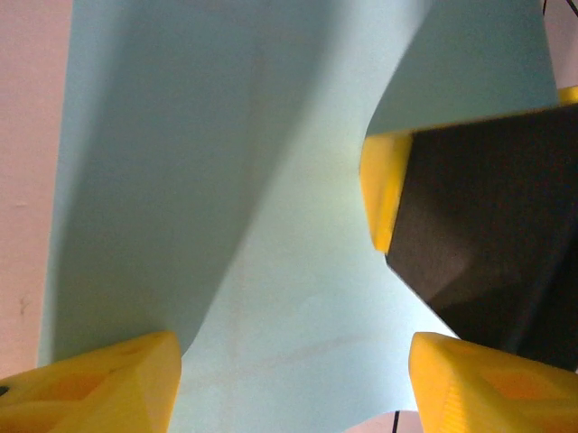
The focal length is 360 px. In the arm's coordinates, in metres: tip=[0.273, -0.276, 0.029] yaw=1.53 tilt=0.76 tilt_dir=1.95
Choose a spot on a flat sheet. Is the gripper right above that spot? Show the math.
Flat sheet: pixel (271, 225)
Spot straight below the gripper: (248, 321)
Gap right in the picture ≈ 0.009 m
Gap up in the picture ≈ 0.029 m
Picture right, in the arm's axes = (cos(yaw), sin(yaw)) = (cos(1.53), sin(1.53)) = (0.041, 0.999)
Picture up, in the arm's axes = (-sin(yaw), cos(yaw)) = (-0.999, 0.041)
Move = gap right × picture right + gap up × picture up = 0.009 × (0.041, 0.999) + 0.029 × (-0.999, 0.041) = (-0.029, 0.010) m
Goal = tip + move = (0.273, -0.276) + (-0.029, 0.010) = (0.244, -0.266) m
Distance to move = √((-0.029)² + 0.010²) = 0.031 m
Lined up (within 0.02 m)? 0.031 ≥ 0.02, so no
